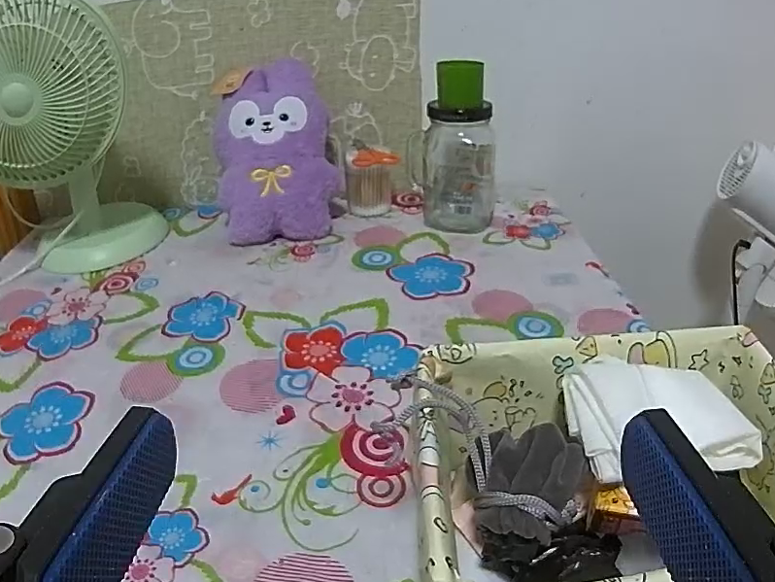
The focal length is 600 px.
Which direction word would mislead someone about where the green desk fan is relative to the purple plush toy, right or left?
=> right
If this picture were rotated 90 degrees clockwise, which of the green desk fan or the purple plush toy would be further left?
=> the purple plush toy
Is the green desk fan's pixel column index in the image lower than the purple plush toy's?
=> yes
Trimming the image upward from its lower edge, which of the purple plush toy or the green desk fan is the last to be trimmed off?
=> the green desk fan
From the point of view of a person staring straight into this camera, is the white cloth at pixel [608, 393] toward their right or left?
=> left
